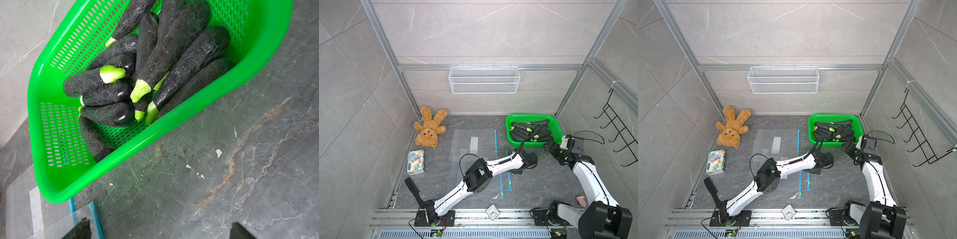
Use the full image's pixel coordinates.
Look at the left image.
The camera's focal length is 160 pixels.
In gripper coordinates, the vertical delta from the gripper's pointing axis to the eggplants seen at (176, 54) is 3.5 inches up.
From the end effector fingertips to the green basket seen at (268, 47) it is 5.6 inches.
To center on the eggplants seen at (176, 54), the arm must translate right.
